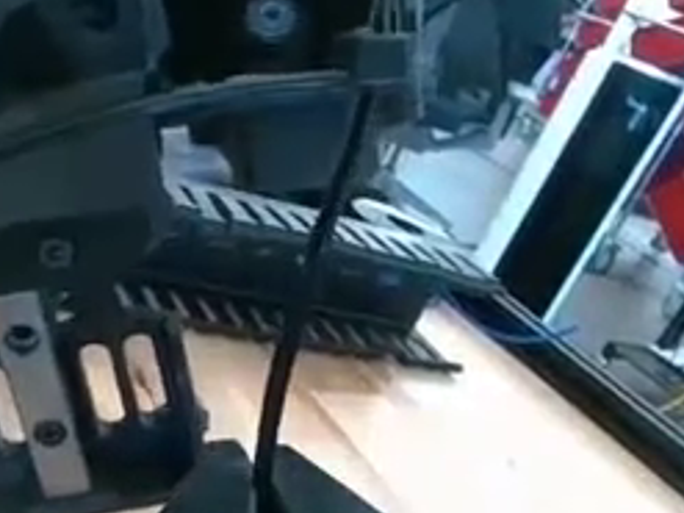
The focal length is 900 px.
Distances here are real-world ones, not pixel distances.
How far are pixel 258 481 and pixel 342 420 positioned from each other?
0.30m

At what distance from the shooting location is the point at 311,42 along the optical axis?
143 millimetres

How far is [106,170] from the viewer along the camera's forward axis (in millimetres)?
126

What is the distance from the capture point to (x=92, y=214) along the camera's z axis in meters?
0.13

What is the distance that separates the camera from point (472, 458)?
0.40m

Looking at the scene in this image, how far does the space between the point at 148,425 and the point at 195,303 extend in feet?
0.79

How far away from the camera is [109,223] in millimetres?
132

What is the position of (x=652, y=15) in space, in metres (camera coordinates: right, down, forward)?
(1.157, -0.915, 3.802)

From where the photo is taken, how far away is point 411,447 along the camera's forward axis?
0.39 meters

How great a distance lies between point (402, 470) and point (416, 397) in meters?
0.07

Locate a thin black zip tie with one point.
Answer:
(319, 250)

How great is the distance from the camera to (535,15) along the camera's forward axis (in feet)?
12.95

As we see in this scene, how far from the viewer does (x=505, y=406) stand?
0.48m

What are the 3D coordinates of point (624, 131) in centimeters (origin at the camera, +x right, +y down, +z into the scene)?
(48.5, -21.5, 172.6)
